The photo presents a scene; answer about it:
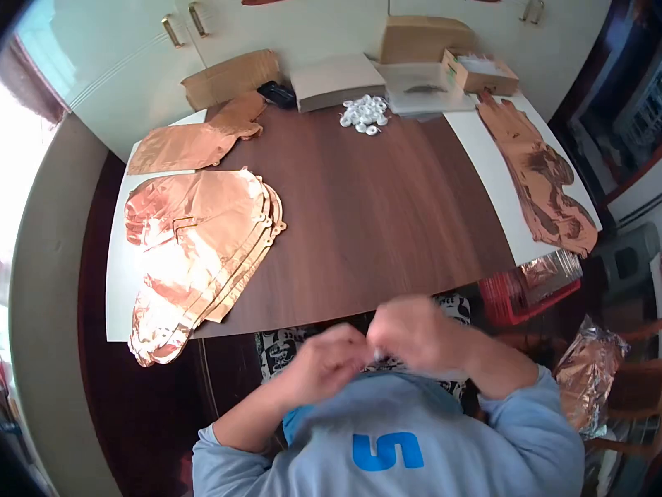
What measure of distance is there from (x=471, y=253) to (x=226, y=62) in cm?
66.1

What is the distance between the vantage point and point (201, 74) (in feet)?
1.51

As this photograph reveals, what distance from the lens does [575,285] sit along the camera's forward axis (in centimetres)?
56.0

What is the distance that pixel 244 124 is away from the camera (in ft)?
1.65

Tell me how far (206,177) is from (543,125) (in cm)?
84.1

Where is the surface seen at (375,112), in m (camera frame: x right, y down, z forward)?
(0.089, -0.279, 0.466)

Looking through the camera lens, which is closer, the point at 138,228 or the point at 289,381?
the point at 289,381

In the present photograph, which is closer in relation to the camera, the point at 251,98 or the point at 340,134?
the point at 340,134

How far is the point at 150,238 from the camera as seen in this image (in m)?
0.43

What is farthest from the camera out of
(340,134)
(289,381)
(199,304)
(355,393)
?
(340,134)

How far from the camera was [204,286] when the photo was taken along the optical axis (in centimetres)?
38.4

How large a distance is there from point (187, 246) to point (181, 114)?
20.41 inches

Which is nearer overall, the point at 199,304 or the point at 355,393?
the point at 199,304

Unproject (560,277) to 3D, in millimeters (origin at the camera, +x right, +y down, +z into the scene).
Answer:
(768, 107, 589)

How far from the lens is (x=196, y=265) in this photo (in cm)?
39.9

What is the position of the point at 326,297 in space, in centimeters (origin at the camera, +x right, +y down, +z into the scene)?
(-0.6, 7.2, 36.7)

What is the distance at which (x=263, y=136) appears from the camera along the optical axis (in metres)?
0.49

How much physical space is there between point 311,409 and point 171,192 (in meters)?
0.52

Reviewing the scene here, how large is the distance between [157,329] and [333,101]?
57.6 centimetres

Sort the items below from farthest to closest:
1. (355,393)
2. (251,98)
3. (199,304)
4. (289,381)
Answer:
(251,98)
(355,393)
(199,304)
(289,381)

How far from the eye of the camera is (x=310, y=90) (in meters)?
0.49

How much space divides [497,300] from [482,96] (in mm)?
585

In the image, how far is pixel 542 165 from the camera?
0.40 metres
